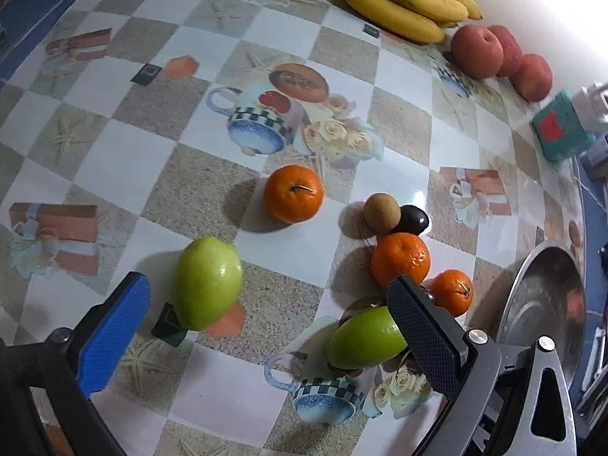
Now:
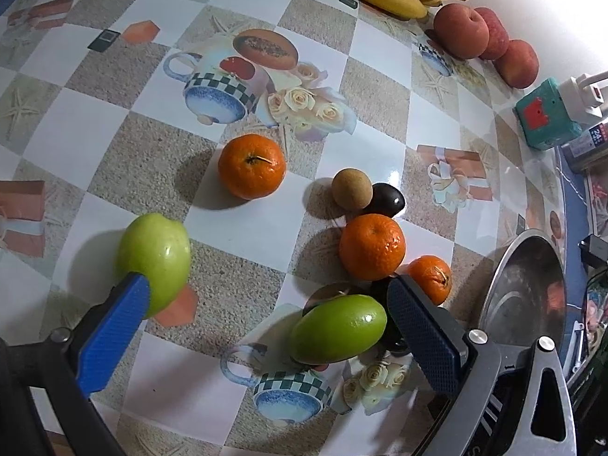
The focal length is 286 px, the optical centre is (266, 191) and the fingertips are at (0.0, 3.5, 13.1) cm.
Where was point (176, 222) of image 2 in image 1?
[229, 244]
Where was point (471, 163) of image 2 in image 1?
[490, 180]
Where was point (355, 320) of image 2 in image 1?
[384, 329]
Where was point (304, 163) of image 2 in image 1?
[338, 189]
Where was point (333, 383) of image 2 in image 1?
[365, 388]
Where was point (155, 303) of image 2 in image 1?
[209, 316]
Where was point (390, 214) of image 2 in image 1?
[416, 232]
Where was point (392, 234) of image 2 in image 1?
[417, 250]
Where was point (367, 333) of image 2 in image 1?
[395, 341]
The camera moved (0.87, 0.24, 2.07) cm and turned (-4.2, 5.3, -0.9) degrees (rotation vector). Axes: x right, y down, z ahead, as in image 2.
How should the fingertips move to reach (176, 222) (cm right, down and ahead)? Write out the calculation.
Same point in image 1: (229, 244)
Lens distortion: small
Corrected for the turn = (229, 244) rotated by (4.2, -5.3, 0.9) degrees = (202, 222)
Parallax in x = 202 - 176 = 26 px
Pixels from centre = 202 - 266 = -64 px
Depth = (focal length * move right - pixels from centre * move ahead) / parallax = (286 * 0.87 - (-64) * 2.07) / 26 = (248.82 - (-132.48)) / 26 = 381.3 / 26 = 14.7 cm
Right of the camera: about -4.8 cm
Down from the camera: about 1.7 cm
Offset = (right, down, depth) - fingertips = (-4.8, 1.7, 14.7) - (0.0, 3.5, 13.1) = (-4.8, -1.8, 1.6) cm
Between the fingers? no
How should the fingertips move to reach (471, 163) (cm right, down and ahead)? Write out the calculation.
Same point in image 1: (490, 180)
Lens distortion: too large to triangulate
Estimated depth: about 22.3 cm
Right of the camera: about 19.7 cm
Down from the camera: about -2.7 cm
Offset = (right, down, depth) - fingertips = (19.7, -2.7, 22.3) - (0.0, 3.5, 13.1) = (19.7, -6.2, 9.2) cm
Between the fingers? no
